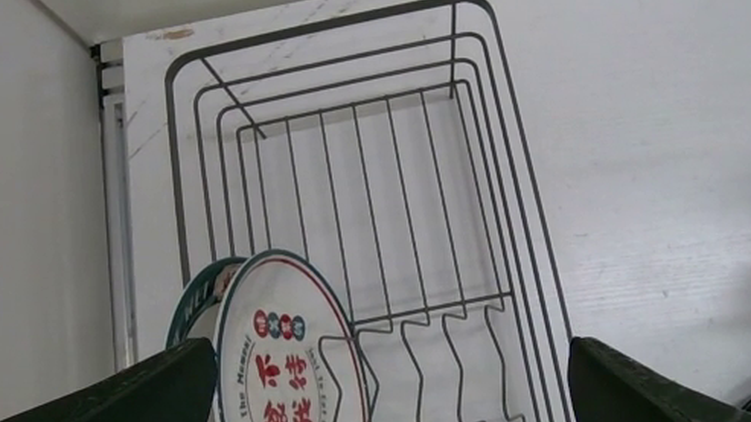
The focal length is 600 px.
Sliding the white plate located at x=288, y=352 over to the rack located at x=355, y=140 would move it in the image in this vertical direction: up.
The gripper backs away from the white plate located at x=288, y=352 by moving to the right.
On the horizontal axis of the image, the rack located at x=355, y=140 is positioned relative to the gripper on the left.
